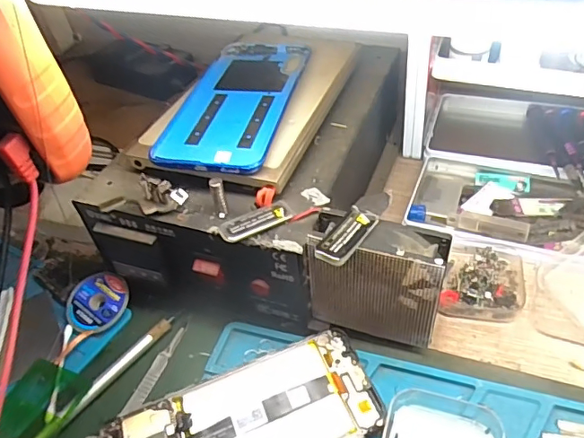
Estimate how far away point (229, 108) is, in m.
0.36
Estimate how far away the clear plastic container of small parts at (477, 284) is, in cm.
36.1
